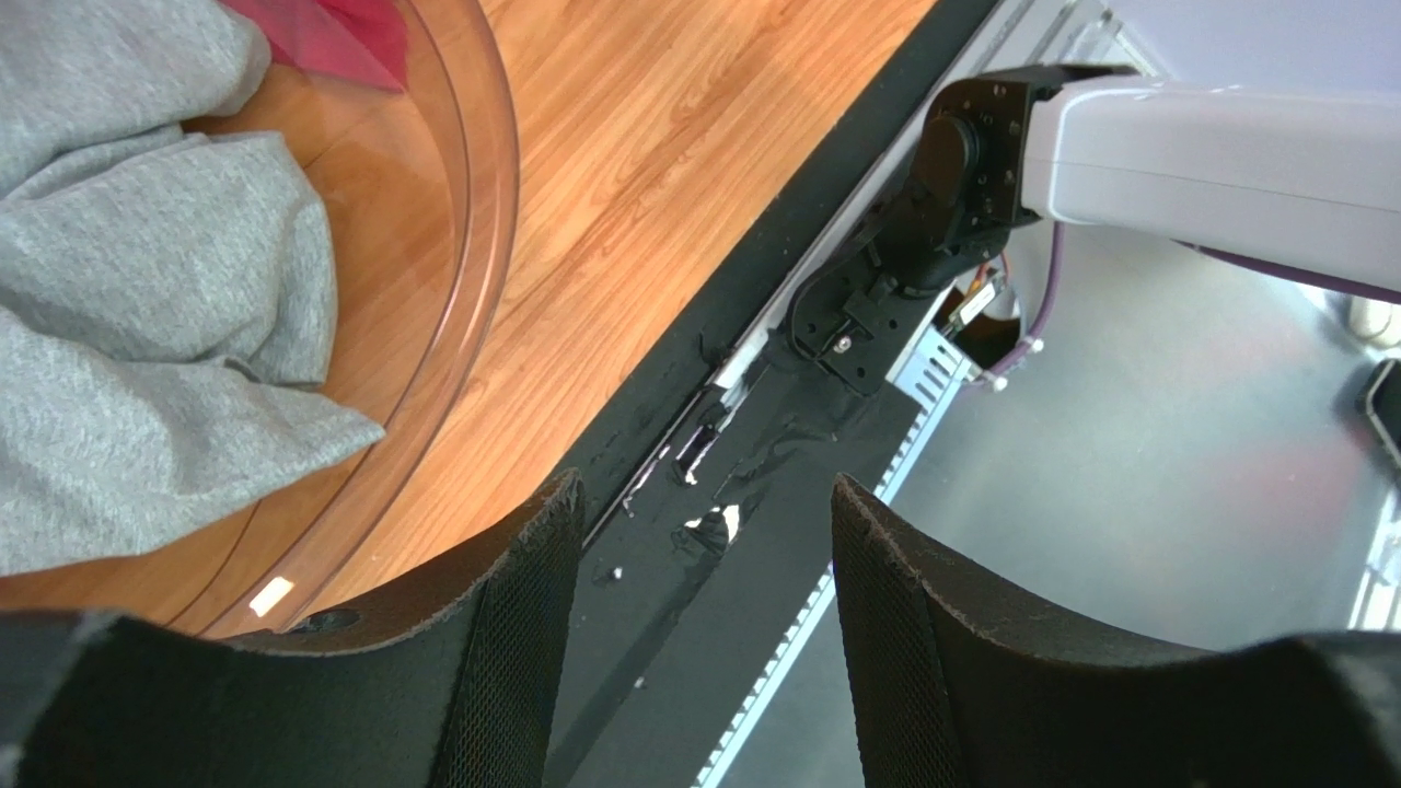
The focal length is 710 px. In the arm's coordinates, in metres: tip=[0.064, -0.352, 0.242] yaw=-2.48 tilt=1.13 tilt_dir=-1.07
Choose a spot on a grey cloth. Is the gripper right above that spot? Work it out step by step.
Grey cloth: pixel (168, 266)
Where the gripper would land: (561, 532)
Gap right in the picture: about -0.157 m
Gap up in the picture: about 0.085 m
Picture right, in the arm's axes = (cos(yaw), sin(yaw)) = (cos(-2.48), sin(-2.48)) = (-0.789, -0.614)
Picture up, in the arm's axes = (-sin(yaw), cos(yaw)) = (0.614, -0.789)
Move = gap right * picture right + gap up * picture up = -0.157 * (-0.789, -0.614) + 0.085 * (0.614, -0.789) = (0.176, 0.029) m
Target = tip + move = (0.064, -0.352) + (0.176, 0.029) = (0.240, -0.323) m
Length of the move = sqrt(0.176^2 + 0.029^2) = 0.178 m
Lined up (within 0.02 m)? 0.178 >= 0.02, so no
